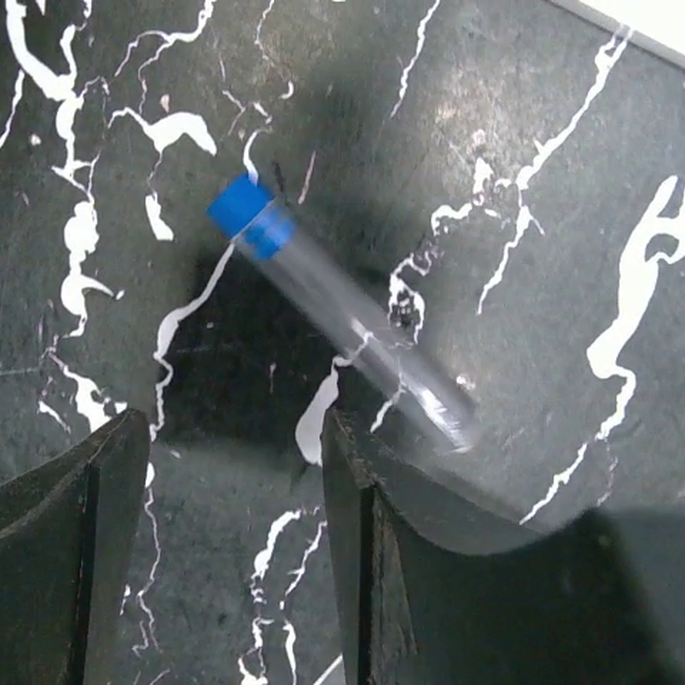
The estimated width of the blue-capped test tube at x=251, y=217 is 0.013 m.
The physical length of the blue-capped test tube at x=251, y=217 comes to roughly 0.087 m.
